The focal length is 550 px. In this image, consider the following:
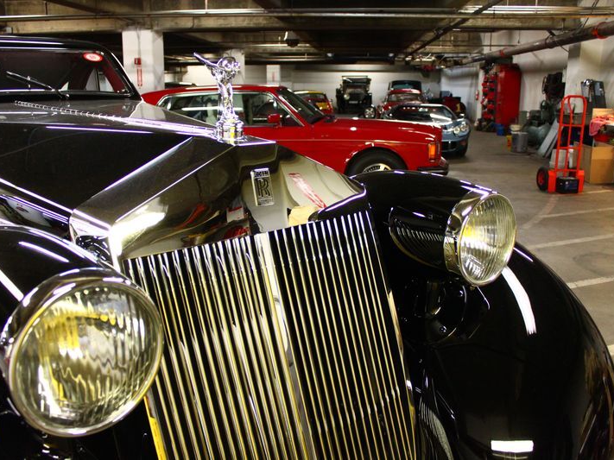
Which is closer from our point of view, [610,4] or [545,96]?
[610,4]

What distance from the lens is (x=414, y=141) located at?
741 cm

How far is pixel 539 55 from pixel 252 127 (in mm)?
14008

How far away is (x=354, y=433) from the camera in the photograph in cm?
136

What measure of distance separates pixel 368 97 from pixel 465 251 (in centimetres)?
2790

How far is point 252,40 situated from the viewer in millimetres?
20252

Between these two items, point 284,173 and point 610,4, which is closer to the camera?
point 284,173

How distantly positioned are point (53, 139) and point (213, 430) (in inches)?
39.9

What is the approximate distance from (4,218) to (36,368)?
2.40 ft

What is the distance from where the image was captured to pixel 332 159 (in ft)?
24.1

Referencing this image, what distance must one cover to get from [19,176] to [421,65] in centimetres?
3092

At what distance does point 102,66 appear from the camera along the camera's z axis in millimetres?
3061

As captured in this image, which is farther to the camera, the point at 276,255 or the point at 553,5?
the point at 553,5

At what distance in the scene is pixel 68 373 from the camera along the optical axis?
89 centimetres

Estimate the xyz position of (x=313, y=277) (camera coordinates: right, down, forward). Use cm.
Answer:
(2, 11, 131)

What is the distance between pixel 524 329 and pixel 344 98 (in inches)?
1077

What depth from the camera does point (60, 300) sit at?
86cm

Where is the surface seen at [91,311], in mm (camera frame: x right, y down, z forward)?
(-350, 133, 892)

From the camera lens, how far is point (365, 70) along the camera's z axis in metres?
35.2

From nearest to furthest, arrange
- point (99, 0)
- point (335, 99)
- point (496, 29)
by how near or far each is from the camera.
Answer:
point (99, 0), point (496, 29), point (335, 99)

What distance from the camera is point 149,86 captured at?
14324 mm

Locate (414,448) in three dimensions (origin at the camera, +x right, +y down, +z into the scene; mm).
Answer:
(288, 584, 1467)

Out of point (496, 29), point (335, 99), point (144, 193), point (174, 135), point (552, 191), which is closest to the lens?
point (144, 193)
